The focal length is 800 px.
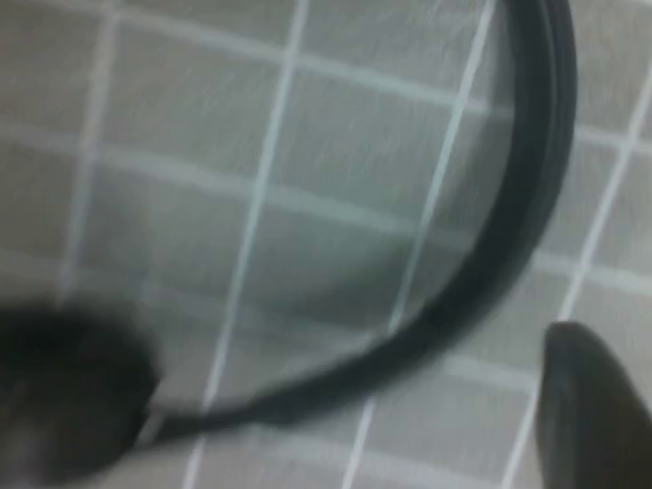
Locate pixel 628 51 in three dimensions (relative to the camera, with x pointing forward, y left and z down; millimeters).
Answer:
(228, -85, -54)

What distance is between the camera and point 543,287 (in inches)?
9.66

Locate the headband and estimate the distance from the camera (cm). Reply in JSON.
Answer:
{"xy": [542, 105], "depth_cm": 22.4}

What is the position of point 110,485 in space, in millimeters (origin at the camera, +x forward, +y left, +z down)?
(257, 68, 77)

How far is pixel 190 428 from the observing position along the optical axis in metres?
0.25

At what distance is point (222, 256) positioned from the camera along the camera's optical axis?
0.796ft

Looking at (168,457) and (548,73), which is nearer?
(548,73)

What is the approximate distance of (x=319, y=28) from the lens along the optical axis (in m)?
0.23

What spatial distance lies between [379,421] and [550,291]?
6.7 cm

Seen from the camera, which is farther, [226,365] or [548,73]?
[226,365]

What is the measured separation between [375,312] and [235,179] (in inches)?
2.32

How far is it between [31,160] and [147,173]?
0.03m

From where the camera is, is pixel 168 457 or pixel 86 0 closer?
pixel 86 0

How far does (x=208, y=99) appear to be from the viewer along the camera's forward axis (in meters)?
0.23

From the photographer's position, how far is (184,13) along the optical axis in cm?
22.4

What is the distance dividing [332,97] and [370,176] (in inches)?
1.00

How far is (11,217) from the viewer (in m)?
0.24

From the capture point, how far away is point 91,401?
0.21 metres
